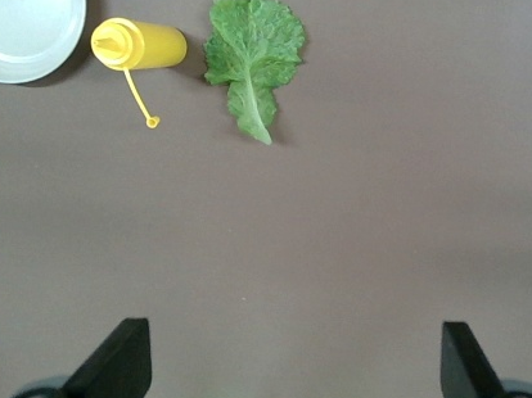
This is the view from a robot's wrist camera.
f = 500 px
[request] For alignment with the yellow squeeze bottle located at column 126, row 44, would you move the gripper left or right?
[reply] left
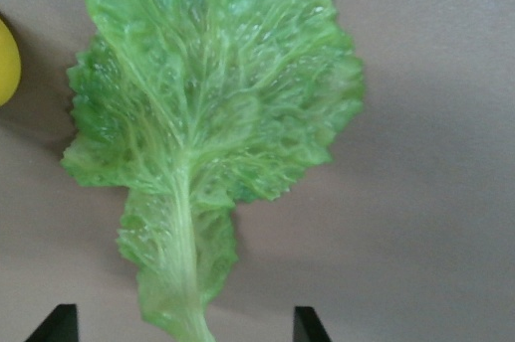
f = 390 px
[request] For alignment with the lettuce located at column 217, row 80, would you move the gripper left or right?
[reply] right
